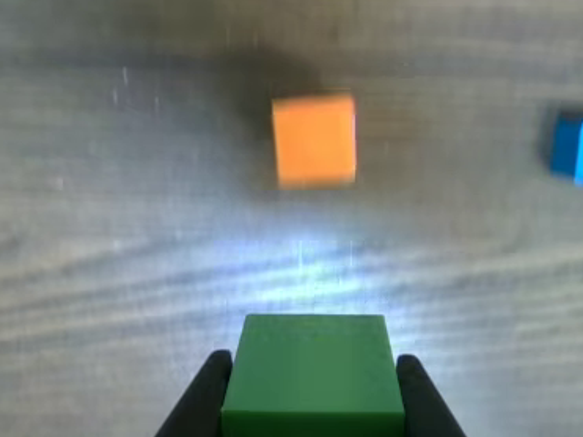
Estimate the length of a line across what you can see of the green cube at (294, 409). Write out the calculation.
True size ≈ 2.6 cm
Edge pixels: (222, 409), (403, 409)
Apparent size = 403 - 222 = 181 px
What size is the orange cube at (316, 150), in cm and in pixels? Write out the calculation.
True size ≈ 3.1 cm
Edge pixels: (312, 96), (319, 184)
Apparent size = sqrt((319 - 312)^2 + (184 - 96)^2) = 88 px
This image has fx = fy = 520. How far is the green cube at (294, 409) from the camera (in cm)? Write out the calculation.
Distance from the camera = focal length * true size / apparent size = 520 * 2.6 / 181 = 7.5 cm
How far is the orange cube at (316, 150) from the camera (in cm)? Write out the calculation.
Distance from the camera = focal length * true size / apparent size = 520 * 3.1 / 88 = 18.3 cm
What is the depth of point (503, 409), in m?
0.274
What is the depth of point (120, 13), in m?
0.241
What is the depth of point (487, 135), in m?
0.246
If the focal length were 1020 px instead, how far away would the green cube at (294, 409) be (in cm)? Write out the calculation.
Distance from the camera = focal length * true size / apparent size = 1020 * 2.6 / 181 = 14.7 cm
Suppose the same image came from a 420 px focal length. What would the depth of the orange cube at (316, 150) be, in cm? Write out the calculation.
Distance from the camera = focal length * true size / apparent size = 420 * 3.1 / 88 = 14.8 cm
